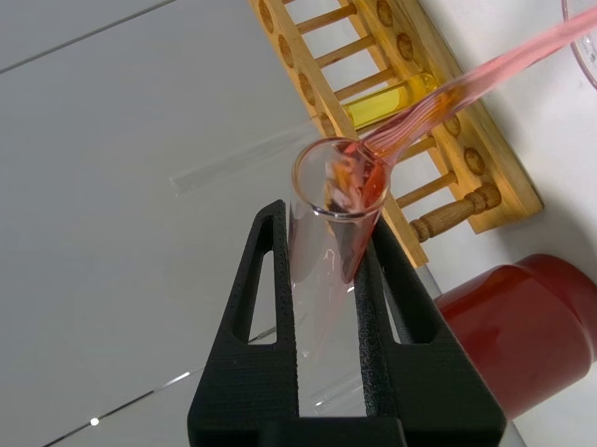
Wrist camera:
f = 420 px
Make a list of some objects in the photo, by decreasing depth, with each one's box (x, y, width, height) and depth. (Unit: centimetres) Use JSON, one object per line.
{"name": "yellow liquid test tube", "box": [343, 73, 94, 57], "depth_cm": 25.7}
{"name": "wooden test tube rack", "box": [249, 0, 294, 267], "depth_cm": 25.6}

